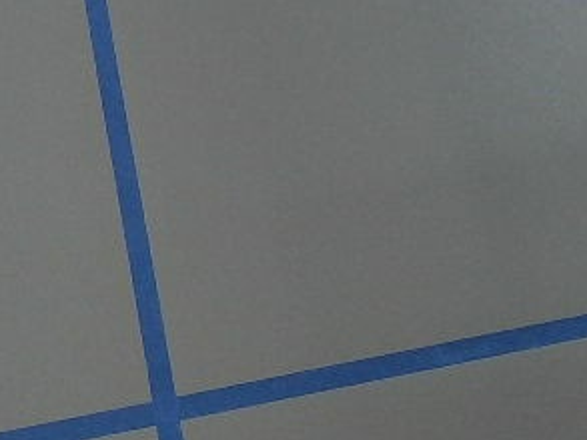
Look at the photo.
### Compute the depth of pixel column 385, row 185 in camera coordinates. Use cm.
About 42.1 cm.

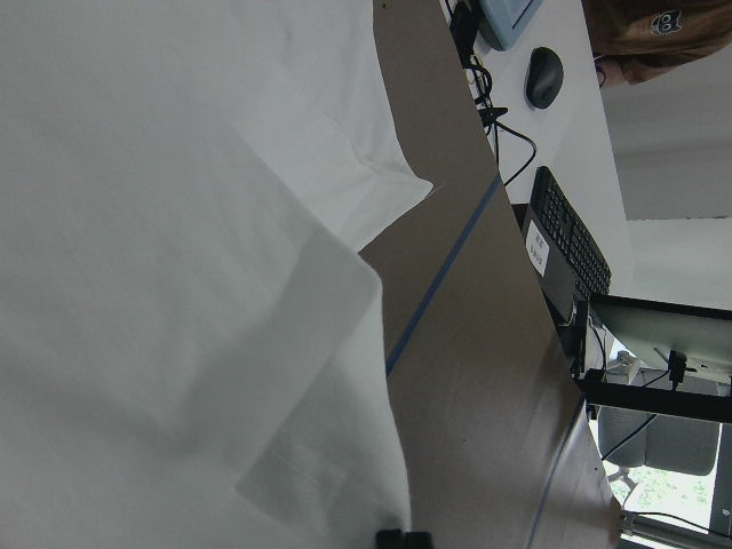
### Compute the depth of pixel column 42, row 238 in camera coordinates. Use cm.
About 22.6 cm.

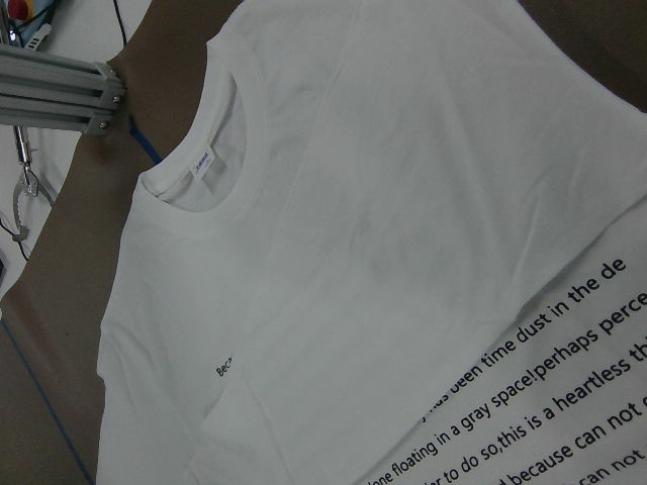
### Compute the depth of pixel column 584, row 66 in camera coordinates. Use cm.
About 26.6 cm.

